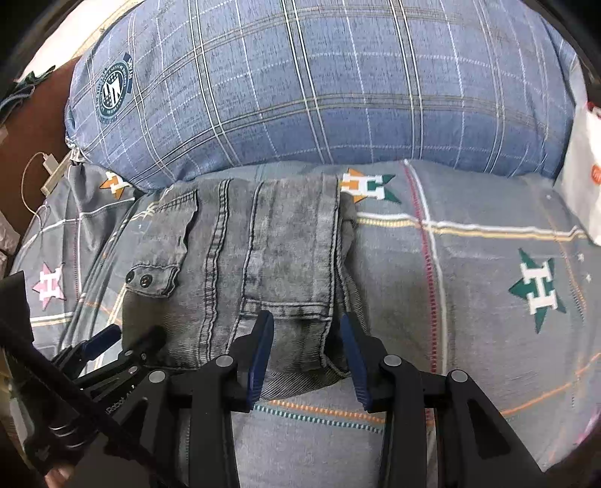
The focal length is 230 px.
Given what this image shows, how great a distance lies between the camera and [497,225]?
208 millimetres

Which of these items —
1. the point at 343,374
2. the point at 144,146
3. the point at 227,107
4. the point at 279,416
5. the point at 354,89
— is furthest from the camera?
the point at 144,146

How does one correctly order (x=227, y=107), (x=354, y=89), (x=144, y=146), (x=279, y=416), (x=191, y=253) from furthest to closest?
(x=144, y=146) > (x=227, y=107) > (x=354, y=89) > (x=191, y=253) > (x=279, y=416)

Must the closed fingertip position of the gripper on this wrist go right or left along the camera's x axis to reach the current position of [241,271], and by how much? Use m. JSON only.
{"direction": "left", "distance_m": 0.050}

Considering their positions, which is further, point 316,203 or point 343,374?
point 316,203

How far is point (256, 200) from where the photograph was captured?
19.0 centimetres

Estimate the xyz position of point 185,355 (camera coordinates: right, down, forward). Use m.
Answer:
(-0.088, 0.072, 0.142)

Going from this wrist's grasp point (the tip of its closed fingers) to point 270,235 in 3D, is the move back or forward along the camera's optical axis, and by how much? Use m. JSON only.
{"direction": "forward", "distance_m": 0.049}

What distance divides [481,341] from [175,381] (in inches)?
8.79

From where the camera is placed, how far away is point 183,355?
0.14 m

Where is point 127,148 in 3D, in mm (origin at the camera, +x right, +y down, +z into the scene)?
(-363, -222, 327)

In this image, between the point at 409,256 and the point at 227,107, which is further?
the point at 227,107

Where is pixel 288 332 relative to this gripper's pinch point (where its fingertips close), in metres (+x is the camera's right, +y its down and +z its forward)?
(-0.012, 0.011, 0.012)

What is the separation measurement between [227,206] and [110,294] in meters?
0.27

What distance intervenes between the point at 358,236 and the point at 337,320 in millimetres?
109

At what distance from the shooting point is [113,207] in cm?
35.7

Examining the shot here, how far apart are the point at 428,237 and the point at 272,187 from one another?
163 mm

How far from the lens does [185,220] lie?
21.1 centimetres

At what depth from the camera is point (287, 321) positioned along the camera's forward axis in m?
0.15

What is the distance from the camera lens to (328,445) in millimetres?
138

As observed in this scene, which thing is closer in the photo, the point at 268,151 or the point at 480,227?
the point at 480,227

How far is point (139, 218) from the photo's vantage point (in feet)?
1.17

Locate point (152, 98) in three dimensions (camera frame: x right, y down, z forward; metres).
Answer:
(-0.272, -0.281, 0.267)

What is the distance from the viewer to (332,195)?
0.612 feet

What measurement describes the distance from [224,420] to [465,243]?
0.26m

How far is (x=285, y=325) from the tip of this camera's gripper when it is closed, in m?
0.02

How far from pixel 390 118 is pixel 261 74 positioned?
196 mm
